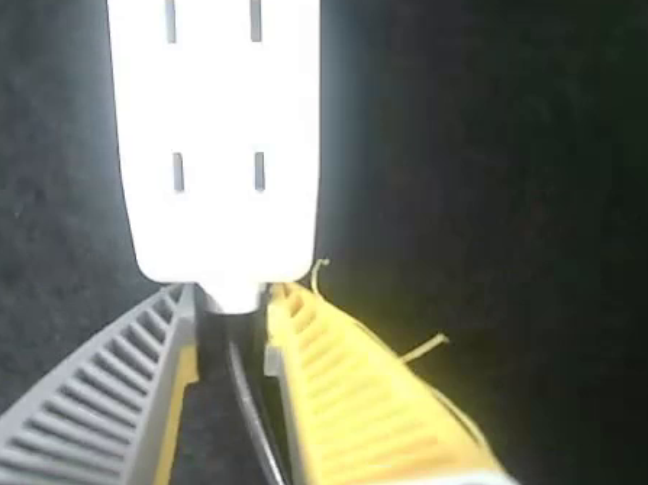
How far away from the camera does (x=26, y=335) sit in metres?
0.121

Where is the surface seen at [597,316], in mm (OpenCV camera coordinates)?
(51, 14, 129)

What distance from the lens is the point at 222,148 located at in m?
0.103

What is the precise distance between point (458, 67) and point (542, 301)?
46 millimetres

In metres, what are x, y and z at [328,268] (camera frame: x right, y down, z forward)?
(0.001, 0.005, 0.123)

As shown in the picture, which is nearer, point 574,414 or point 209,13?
point 209,13

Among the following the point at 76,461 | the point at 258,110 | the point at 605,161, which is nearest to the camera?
the point at 76,461

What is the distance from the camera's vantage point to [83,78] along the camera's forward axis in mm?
112

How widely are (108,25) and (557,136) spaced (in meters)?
0.082

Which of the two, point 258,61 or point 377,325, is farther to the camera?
point 377,325

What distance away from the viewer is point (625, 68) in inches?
4.69

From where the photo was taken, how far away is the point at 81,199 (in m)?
0.116

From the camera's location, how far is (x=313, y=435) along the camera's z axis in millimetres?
86

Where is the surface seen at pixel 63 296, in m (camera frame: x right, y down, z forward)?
(-0.048, 0.010, 0.120)

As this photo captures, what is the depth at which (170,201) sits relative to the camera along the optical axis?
0.347ft

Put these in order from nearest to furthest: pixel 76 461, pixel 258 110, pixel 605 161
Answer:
1. pixel 76 461
2. pixel 258 110
3. pixel 605 161

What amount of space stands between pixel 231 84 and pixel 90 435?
0.054 metres

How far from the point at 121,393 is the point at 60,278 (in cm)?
3.7

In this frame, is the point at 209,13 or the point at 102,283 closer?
the point at 209,13

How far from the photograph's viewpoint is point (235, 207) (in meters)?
0.106

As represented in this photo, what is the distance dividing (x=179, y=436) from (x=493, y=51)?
0.092 m

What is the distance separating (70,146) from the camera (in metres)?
0.114

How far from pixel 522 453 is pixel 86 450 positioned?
0.283 ft
